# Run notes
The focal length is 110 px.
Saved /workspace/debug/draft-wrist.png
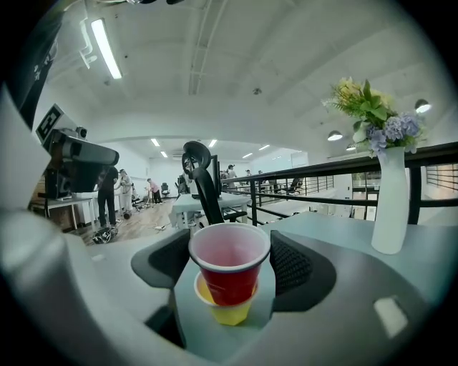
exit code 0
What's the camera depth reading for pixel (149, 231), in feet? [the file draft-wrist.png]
6.5

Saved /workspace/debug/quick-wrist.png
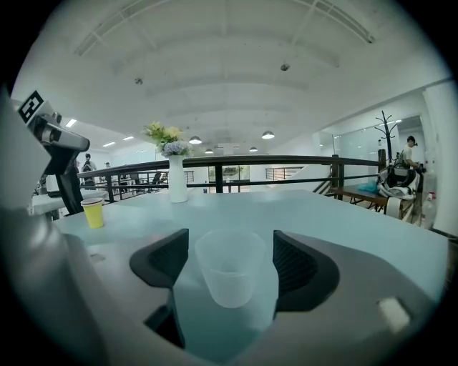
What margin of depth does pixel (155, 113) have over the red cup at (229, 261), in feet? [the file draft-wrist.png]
6.8

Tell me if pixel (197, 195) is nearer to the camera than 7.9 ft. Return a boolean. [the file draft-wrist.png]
true

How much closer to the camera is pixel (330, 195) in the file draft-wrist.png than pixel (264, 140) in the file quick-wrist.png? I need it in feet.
6.4

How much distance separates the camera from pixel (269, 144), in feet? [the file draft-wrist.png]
11.2

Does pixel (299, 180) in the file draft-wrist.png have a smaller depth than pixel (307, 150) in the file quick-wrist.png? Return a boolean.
false

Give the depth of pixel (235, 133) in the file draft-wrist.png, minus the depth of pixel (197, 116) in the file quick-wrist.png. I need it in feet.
-3.7

